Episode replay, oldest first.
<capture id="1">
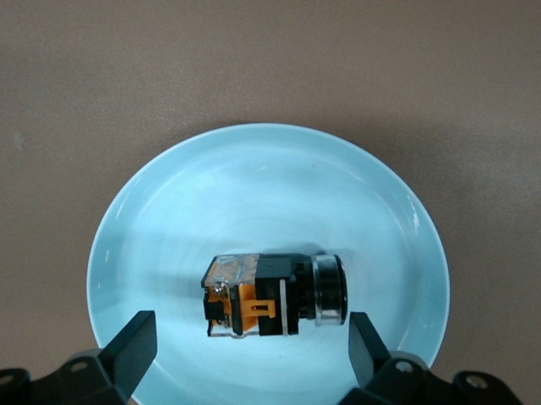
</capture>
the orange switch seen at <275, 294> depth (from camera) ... 14.7 cm
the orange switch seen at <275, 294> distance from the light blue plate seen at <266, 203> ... 4.8 cm
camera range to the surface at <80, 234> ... 18.4 cm
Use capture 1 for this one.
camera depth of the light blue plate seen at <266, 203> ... 17.0 cm
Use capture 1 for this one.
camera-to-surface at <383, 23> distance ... 15.7 cm
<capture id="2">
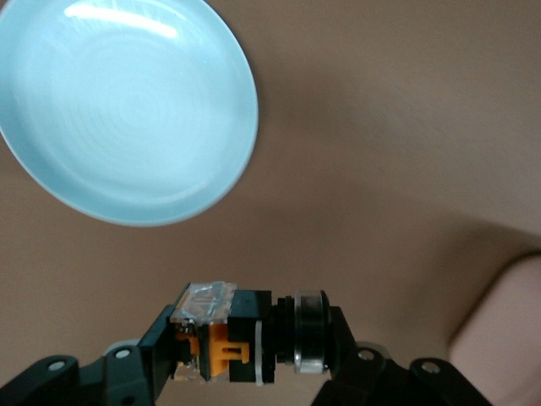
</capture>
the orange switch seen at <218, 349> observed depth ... 12.7 cm
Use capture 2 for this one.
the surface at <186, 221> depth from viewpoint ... 30.6 cm
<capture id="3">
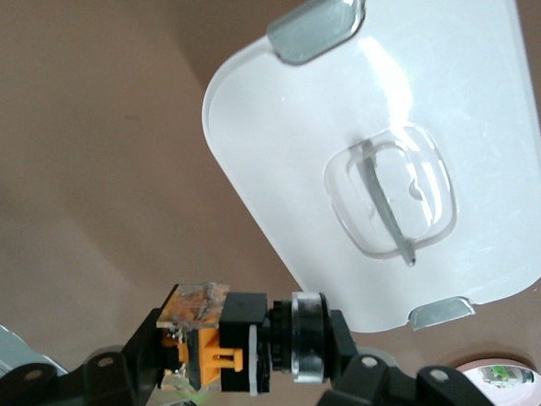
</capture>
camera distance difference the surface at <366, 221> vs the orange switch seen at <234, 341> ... 19.6 cm
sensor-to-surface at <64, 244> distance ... 57.1 cm
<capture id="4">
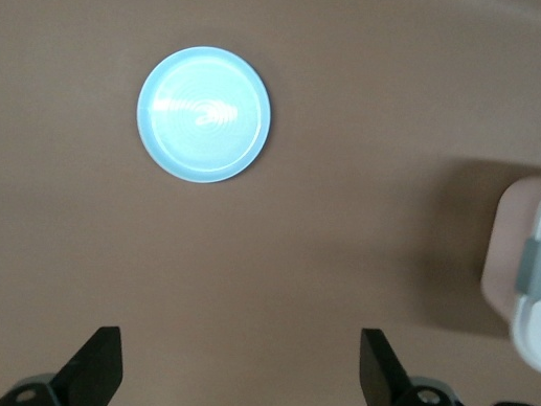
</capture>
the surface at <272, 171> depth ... 58.7 cm
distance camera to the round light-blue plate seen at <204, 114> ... 57.2 cm
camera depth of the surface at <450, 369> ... 62.3 cm
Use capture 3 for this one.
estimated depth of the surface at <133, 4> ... 38.1 cm
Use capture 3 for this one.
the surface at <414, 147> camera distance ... 28.3 cm
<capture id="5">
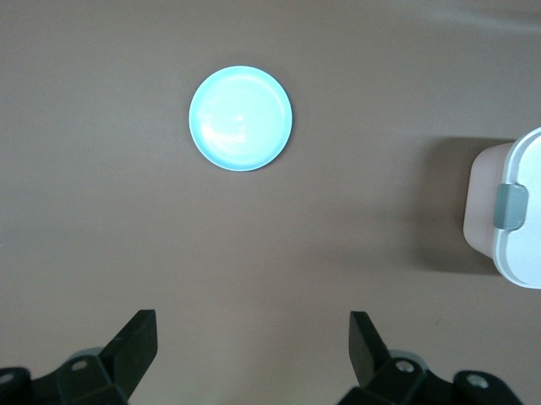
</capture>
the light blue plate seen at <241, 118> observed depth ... 60.0 cm
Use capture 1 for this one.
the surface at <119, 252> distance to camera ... 17.3 cm
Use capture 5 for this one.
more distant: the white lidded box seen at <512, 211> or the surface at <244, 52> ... the surface at <244, 52>
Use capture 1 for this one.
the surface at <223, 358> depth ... 19.1 cm
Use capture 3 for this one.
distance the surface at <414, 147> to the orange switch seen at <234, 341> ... 22.3 cm
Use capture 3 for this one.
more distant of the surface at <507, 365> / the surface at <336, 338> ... the surface at <507, 365>
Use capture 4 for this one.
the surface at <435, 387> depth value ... 11.1 cm
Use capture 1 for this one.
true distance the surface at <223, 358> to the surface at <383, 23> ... 19.9 cm
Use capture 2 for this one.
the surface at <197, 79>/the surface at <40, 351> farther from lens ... the surface at <40, 351>
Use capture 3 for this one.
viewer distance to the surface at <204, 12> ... 38.0 cm
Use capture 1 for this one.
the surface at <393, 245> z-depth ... 17.0 cm
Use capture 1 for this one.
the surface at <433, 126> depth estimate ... 16.6 cm
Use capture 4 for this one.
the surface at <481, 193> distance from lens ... 58.0 cm
